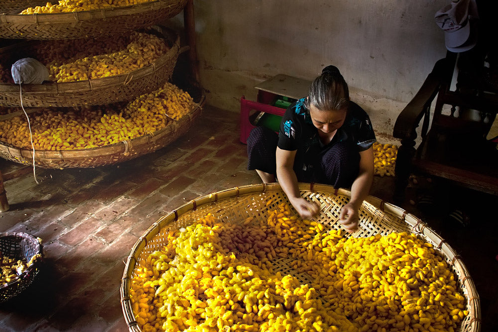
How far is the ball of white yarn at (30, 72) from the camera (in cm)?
263.5
